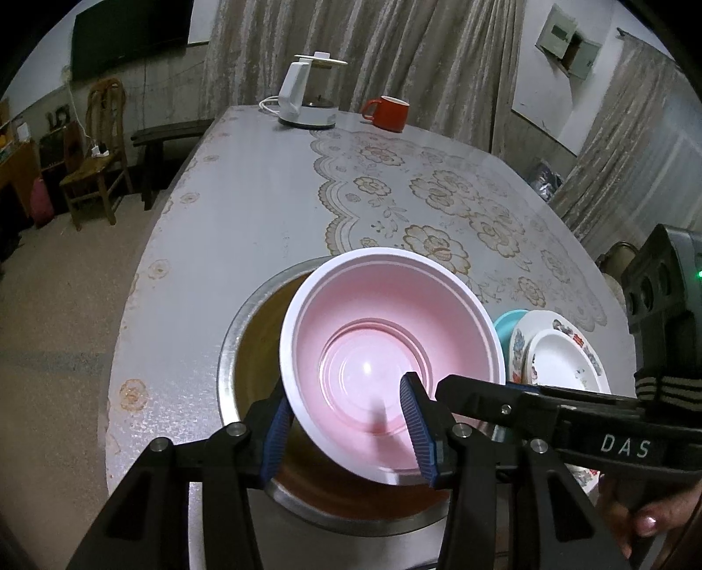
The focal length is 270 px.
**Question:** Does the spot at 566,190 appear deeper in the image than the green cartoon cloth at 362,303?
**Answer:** I don't see a green cartoon cloth.

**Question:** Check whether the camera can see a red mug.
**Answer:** yes

